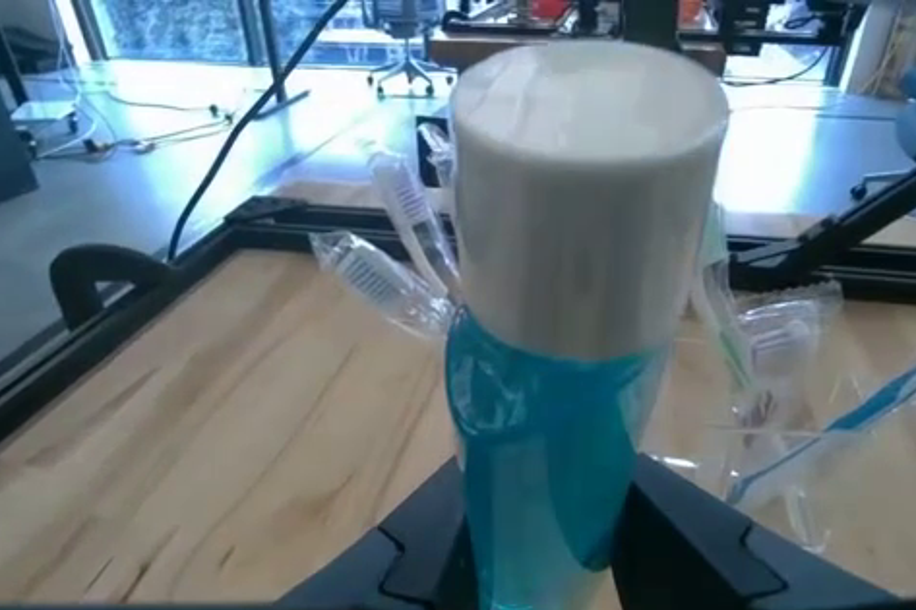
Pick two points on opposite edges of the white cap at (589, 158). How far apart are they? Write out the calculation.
Actual size ≈ 2.7 cm
Edges: (589, 41), (589, 359)
Size in pixels = 359 − 41 = 318 px
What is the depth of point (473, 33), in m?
1.702
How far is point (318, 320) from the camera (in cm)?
49.5
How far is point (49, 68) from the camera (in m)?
4.174
